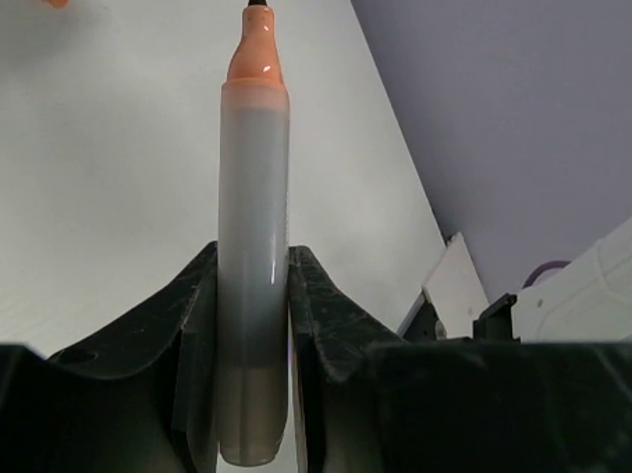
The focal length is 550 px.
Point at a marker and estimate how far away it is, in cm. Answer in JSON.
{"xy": [252, 146], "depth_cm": 11.8}
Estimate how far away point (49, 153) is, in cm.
28.7
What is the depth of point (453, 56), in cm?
72.8
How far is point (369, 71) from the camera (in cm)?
69.1
